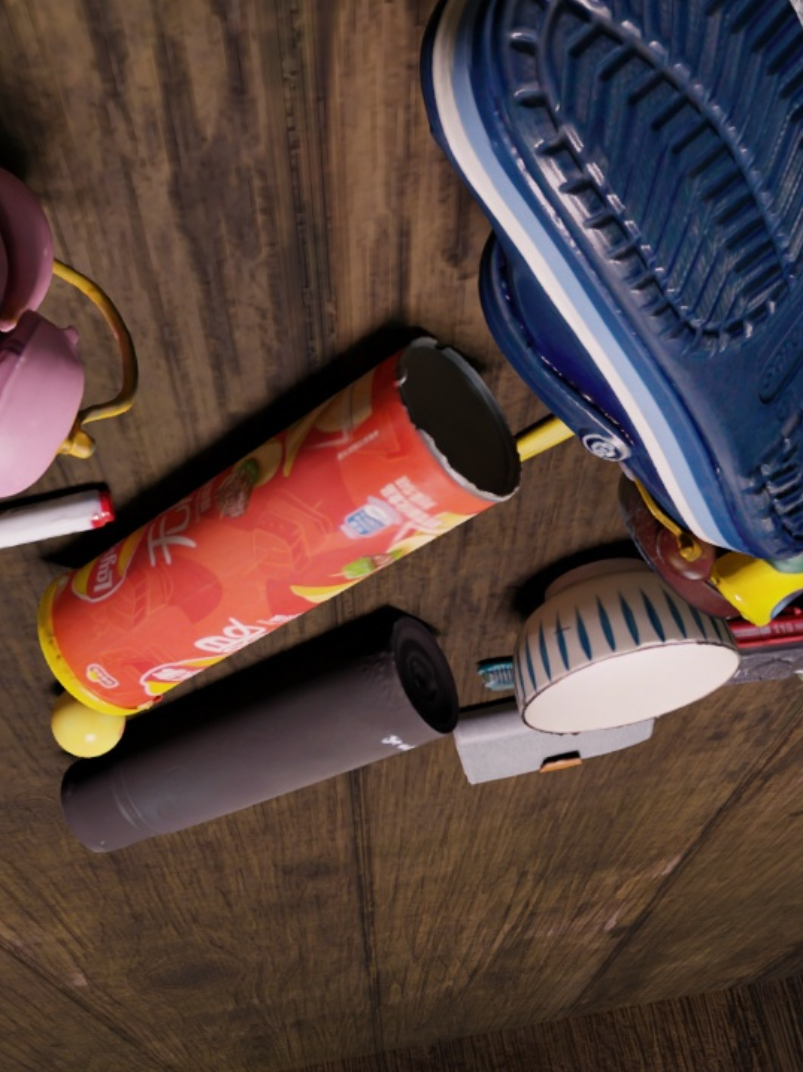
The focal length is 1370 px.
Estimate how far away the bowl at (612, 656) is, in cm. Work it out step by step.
Edge pixels: (513, 657), (740, 656)
Real size across the view ≈ 12.0 cm
Size in the image = √((740 - 513)² + (657 - 656)²) = 227 px
Distance = focal length · real size / size in the image = 1370 · 12.0 / 227 = 72.4 cm
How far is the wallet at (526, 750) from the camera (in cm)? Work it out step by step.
Edge pixels: (459, 758), (654, 721)
Real size across the view ≈ 13.3 cm
Size in the image = √((654 - 459)² + (758 - 721)²) = 198 px
Distance = focal length · real size / size in the image = 1370 · 13.3 / 198 = 92.0 cm
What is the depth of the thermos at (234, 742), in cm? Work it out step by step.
Edge pixels: (61, 805), (447, 660)
Real size across the view ≈ 23.9 cm
Size in the image = √((447 - 61)² + (805 - 660)²) = 412 px
Distance = focal length · real size / size in the image = 1370 · 23.9 / 412 = 79.5 cm
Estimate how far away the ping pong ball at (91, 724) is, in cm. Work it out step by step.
Edge pixels: (51, 713), (120, 740)
Real size across the view ≈ 4.0 cm
Size in the image = √((120 - 51)² + (740 - 713)²) = 74 px
Distance = focal length · real size / size in the image = 1370 · 4.0 / 74 = 74.1 cm
